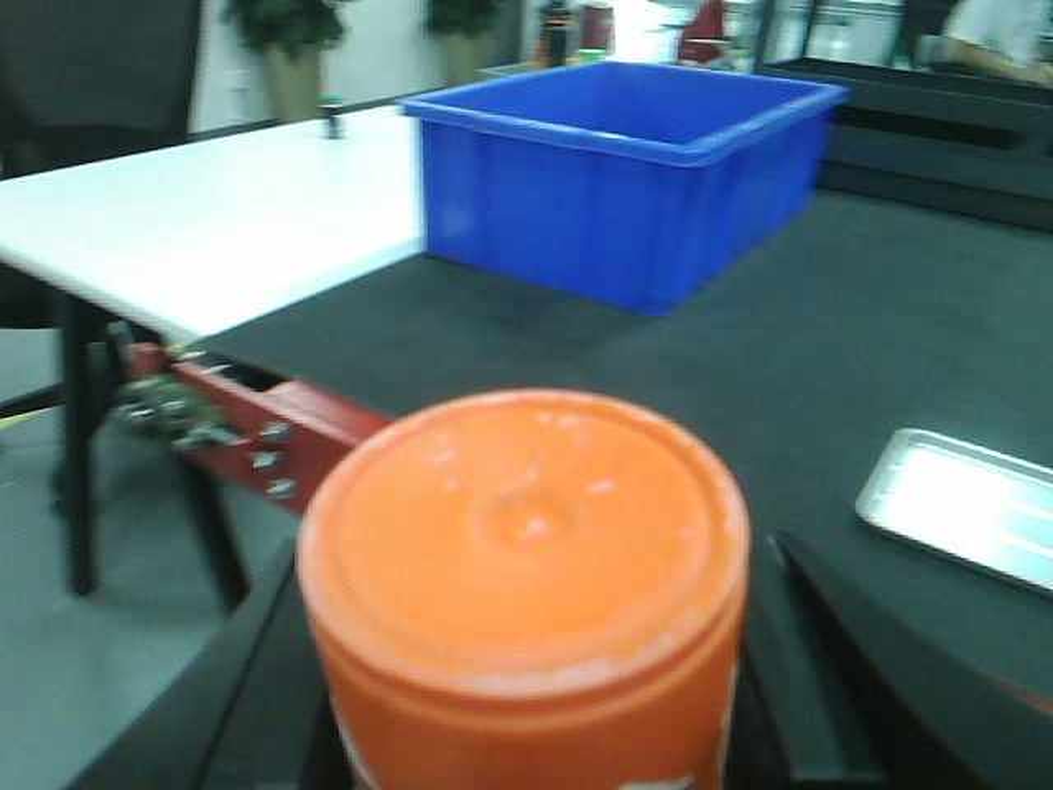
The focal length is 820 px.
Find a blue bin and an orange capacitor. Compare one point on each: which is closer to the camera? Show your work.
Blue bin: pixel (617, 173), depth ≈ 79.6 cm
Orange capacitor: pixel (527, 562), depth ≈ 7.8 cm
Comparison: 7.8 < 79.6
Answer: orange capacitor
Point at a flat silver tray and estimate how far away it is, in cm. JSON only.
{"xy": [963, 512], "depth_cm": 56.6}
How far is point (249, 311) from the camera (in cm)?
83.4
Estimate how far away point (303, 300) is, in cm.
85.6
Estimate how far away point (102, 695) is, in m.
1.362
